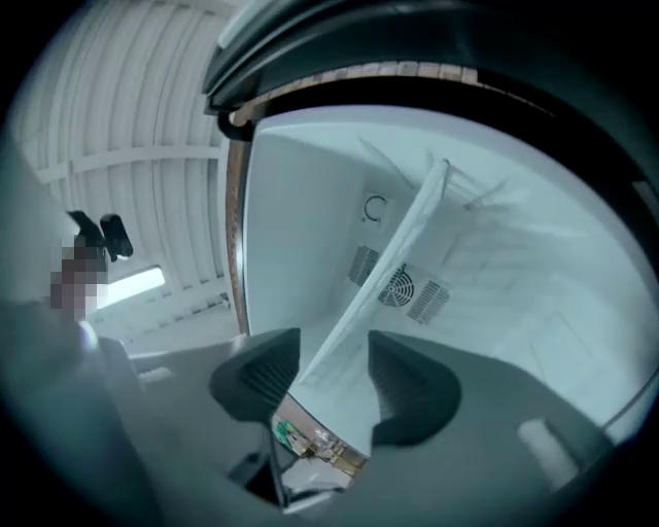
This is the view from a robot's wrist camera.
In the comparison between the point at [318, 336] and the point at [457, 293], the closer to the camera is the point at [457, 293].
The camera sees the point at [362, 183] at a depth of 25.5cm.
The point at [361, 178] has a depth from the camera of 24.5cm.
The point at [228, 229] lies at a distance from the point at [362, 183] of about 133.3cm.
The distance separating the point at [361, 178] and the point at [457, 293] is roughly 25.1cm.
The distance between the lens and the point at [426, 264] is 23.3cm.
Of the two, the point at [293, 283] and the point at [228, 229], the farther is the point at [228, 229].
